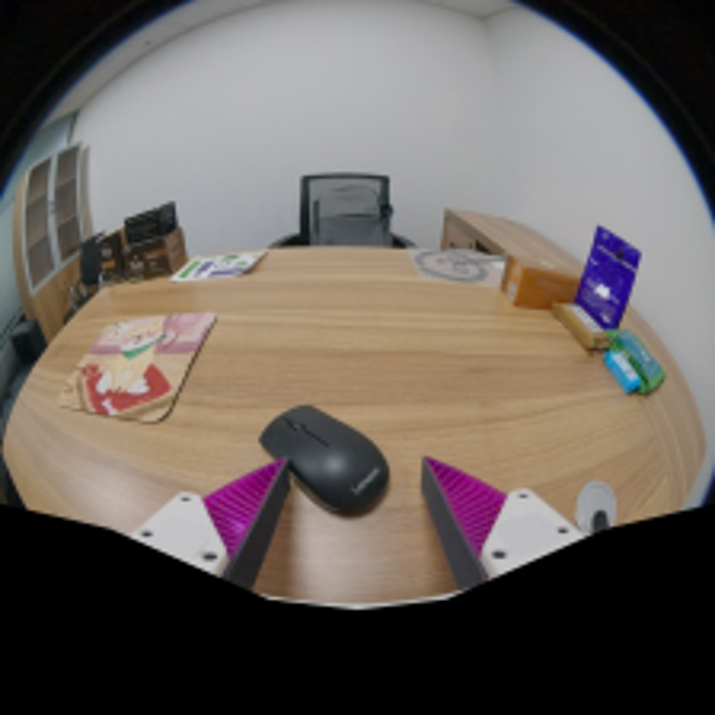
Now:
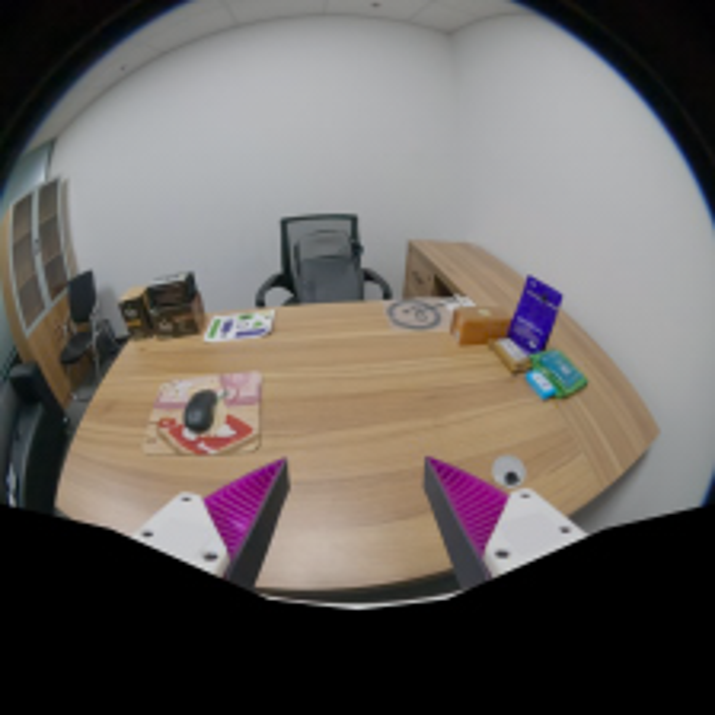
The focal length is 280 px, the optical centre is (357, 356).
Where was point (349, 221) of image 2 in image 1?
[379, 182]
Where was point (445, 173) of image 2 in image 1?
[487, 148]
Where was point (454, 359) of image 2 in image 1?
[510, 320]
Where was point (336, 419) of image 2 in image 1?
[302, 388]
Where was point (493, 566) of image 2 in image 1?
on the gripper
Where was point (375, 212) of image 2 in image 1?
[409, 180]
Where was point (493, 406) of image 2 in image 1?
[571, 395]
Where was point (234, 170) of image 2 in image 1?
[258, 131]
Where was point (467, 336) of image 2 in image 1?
[525, 294]
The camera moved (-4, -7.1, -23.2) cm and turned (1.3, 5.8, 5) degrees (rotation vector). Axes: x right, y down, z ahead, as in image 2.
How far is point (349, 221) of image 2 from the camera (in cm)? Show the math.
Same point in image 1: (379, 182)
Lens distortion: too large to triangulate
Depth ≈ 138.4 cm
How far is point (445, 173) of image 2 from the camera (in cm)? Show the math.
Same point in image 1: (487, 148)
Lens distortion: too large to triangulate
Depth ≈ 154.0 cm
